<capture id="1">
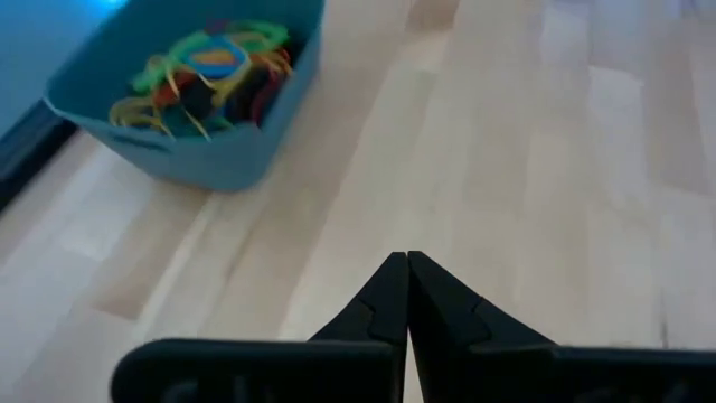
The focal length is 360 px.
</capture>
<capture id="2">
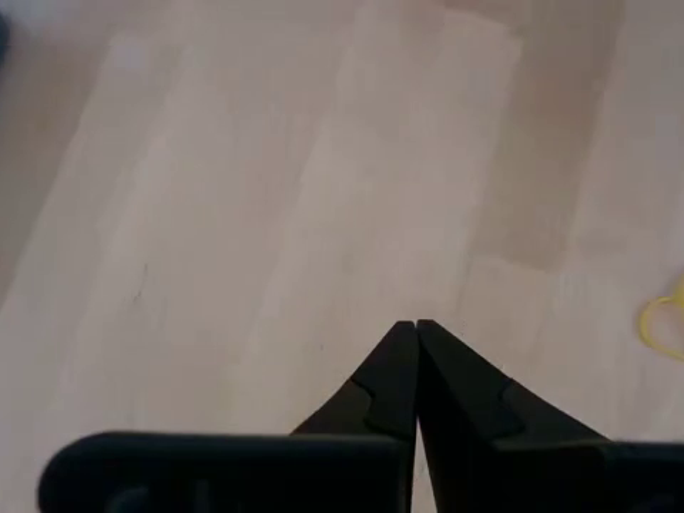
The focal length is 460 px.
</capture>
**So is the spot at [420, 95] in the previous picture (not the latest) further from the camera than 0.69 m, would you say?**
nope

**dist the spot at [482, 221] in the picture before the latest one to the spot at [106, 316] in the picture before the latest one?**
approx. 0.272 m

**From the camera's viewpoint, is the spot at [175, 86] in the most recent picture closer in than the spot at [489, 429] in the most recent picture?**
nope

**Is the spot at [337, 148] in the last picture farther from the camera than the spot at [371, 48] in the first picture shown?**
nope

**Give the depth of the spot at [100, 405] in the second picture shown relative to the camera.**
approx. 0.244 m

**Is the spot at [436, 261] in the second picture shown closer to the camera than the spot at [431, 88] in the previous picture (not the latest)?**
yep

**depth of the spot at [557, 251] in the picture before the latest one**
approx. 0.262 m

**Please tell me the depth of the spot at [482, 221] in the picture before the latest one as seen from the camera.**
approx. 0.274 m

